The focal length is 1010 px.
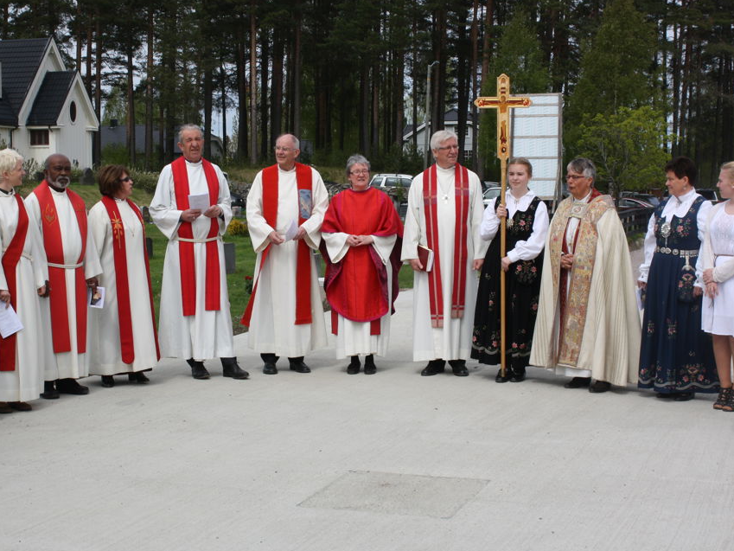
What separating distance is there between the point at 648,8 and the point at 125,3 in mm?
26579

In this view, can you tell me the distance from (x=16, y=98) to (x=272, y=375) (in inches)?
1634

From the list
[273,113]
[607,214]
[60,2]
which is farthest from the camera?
[273,113]

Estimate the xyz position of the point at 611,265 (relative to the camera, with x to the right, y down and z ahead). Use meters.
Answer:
(2.05, -0.08, 8.56)

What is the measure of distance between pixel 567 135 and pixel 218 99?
31999 mm

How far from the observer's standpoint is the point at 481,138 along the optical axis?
4493 cm

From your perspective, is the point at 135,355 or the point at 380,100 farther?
the point at 380,100

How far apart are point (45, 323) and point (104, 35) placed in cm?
4738

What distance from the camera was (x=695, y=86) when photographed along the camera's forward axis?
58.3m

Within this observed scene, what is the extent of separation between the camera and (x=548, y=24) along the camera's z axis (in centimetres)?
5158

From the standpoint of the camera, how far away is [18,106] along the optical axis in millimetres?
46497

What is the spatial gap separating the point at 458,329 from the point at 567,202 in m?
1.58

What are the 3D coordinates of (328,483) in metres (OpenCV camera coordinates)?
(-0.22, 1.20, 5.85)

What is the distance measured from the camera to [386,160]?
56131 mm

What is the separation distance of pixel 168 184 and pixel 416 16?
43.0m

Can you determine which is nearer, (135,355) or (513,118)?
(135,355)

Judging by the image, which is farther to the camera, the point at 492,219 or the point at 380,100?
the point at 380,100

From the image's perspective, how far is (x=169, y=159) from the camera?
199 ft

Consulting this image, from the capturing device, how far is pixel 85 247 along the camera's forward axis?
8.48m

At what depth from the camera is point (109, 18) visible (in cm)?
5094

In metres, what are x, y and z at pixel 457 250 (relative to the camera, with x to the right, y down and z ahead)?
(0.86, -0.24, 9.59)

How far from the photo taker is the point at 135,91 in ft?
185

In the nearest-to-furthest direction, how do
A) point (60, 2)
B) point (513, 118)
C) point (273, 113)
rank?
point (513, 118) → point (60, 2) → point (273, 113)
